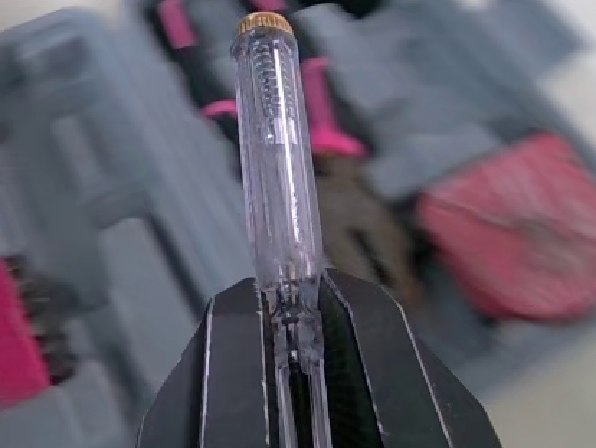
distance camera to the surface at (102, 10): 0.235 m
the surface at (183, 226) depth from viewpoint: 0.179 m
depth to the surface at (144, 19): 0.214 m
